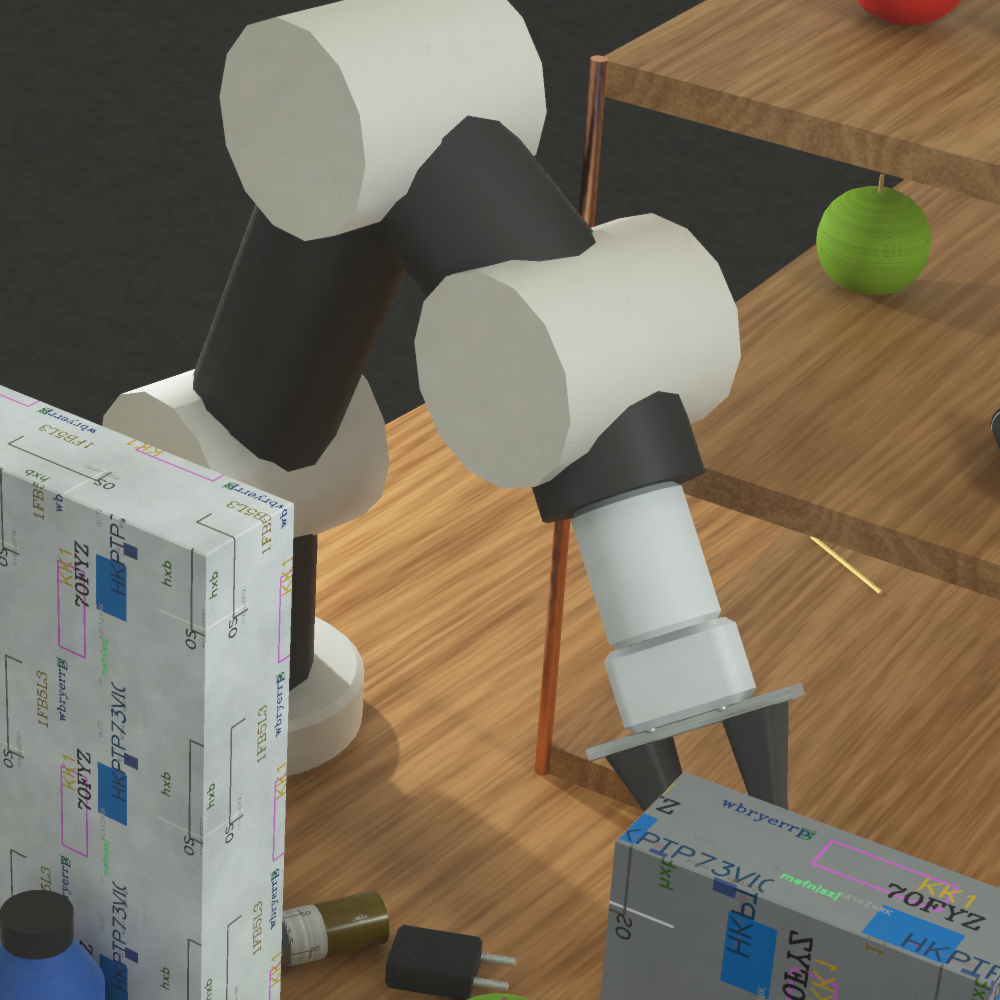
Give me the direct distance from the battery at (x=333, y=928) to the plug at (x=440, y=963). Give it in metres. Reply in plain English. -> The distance separating the battery at (x=333, y=928) and the plug at (x=440, y=963) is roughly 0.05 metres.
Which object lies further away from the lens, the plug at (x=440, y=963) or point (x=233, y=745)? Reply in plain English. -> In this photo, of the plug at (x=440, y=963) and point (x=233, y=745), the more distant one is the plug at (x=440, y=963).
Estimate how far from the lens the battery at (x=333, y=928) is. Give it in metres. Reply in plain English. -> The battery at (x=333, y=928) sits 1.37 metres from the camera.
Of point (x=302, y=924) and point (x=999, y=717), which one is farther from the camera? Reply in plain English. -> Of point (x=999, y=717) and point (x=302, y=924), the more remote from the camera is point (x=999, y=717).
Let me know whether point (x=799, y=248) is farther from the camera than 6 metres. True or false? -> False
